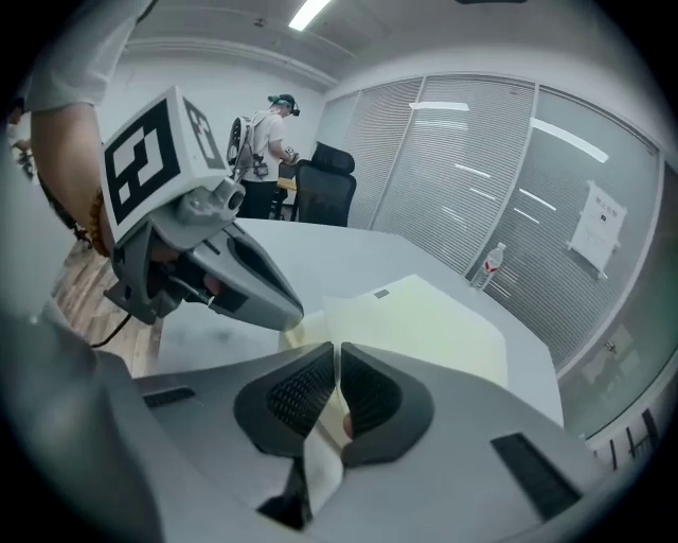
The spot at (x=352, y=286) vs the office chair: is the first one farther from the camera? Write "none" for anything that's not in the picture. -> No
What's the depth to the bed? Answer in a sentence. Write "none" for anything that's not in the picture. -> none
